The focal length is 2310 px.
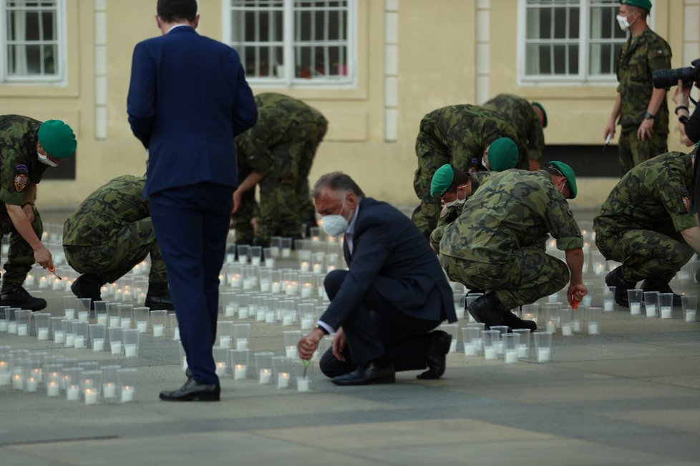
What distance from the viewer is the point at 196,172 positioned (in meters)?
11.1

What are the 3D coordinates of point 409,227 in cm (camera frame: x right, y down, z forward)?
(31, -3, 1206)

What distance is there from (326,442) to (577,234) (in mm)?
4854

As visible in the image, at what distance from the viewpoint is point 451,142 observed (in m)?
19.4

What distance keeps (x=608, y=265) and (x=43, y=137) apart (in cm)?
742

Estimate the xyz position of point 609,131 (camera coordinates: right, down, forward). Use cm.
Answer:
(252, -98, 2249)

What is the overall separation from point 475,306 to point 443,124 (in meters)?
4.86

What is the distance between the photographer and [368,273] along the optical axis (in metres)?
11.7

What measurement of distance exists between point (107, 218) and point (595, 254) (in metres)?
5.90

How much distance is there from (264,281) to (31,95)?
1544 centimetres

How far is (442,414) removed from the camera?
10.8 metres

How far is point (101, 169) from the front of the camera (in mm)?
34019

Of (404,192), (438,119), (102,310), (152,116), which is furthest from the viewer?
(404,192)

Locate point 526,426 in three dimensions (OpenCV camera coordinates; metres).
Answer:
(0.79, 0.87, 10.34)

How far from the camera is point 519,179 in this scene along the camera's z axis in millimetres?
14969

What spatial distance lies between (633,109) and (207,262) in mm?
11177

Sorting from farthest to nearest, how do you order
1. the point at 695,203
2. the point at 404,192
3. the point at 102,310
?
1. the point at 404,192
2. the point at 102,310
3. the point at 695,203

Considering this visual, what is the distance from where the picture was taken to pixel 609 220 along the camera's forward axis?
17405 millimetres

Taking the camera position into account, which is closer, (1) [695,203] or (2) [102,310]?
(1) [695,203]

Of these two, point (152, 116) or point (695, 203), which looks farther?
point (695, 203)

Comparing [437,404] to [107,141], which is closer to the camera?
[437,404]

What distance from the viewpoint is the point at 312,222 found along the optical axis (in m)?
28.0

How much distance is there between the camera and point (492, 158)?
1771 cm
